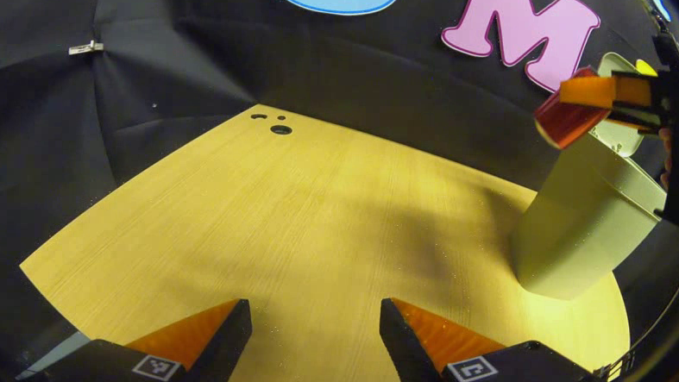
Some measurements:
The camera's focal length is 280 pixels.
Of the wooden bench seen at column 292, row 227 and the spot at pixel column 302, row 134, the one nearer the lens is the wooden bench seen at column 292, row 227.
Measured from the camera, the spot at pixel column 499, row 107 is 54.4 centimeters away.
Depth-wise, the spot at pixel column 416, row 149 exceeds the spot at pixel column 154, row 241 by 45.3 centimeters.
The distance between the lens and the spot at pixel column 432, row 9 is 43.2 centimeters.
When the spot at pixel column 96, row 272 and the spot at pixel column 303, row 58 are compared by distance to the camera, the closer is the spot at pixel column 96, row 272.
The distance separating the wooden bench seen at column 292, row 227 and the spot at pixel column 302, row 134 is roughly 34.7 centimeters.
